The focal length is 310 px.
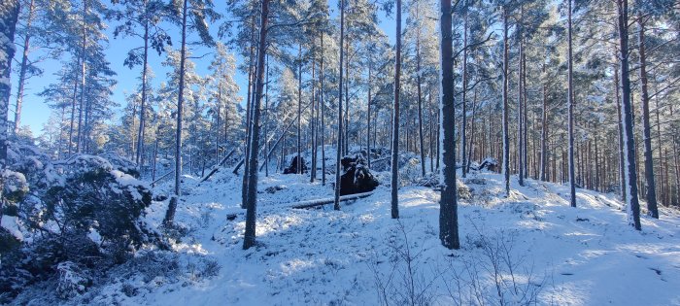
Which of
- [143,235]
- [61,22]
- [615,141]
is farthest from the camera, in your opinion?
[615,141]

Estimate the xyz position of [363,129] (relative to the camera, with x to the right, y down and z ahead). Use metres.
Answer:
(3.97, -3.89, 51.50)

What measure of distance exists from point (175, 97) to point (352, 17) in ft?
73.8

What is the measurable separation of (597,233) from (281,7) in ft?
47.7

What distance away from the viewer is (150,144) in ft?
175

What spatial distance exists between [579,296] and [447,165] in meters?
3.88

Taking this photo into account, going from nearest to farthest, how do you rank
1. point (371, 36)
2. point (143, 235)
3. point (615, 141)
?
point (143, 235) → point (371, 36) → point (615, 141)

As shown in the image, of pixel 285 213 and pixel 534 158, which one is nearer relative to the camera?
pixel 285 213

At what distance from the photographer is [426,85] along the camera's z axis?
2748cm

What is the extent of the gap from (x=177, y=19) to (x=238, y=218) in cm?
1107

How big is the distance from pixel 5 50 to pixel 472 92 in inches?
1176

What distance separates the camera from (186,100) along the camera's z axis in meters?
32.8

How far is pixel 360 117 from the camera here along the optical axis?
4294 cm

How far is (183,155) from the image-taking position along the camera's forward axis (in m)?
54.9

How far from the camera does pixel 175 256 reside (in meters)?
8.70

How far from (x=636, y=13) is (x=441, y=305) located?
14813mm

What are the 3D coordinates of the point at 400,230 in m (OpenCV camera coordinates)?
(2.07, 2.65, 10.52)

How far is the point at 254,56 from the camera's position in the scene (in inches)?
774

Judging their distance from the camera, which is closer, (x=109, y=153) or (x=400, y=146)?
(x=109, y=153)

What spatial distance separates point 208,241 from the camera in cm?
1085

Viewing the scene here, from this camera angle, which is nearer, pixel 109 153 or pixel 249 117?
pixel 109 153

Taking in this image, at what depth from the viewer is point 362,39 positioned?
19.8 metres

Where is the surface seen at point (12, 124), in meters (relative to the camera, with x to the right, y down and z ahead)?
(-6.95, -0.60, 6.54)
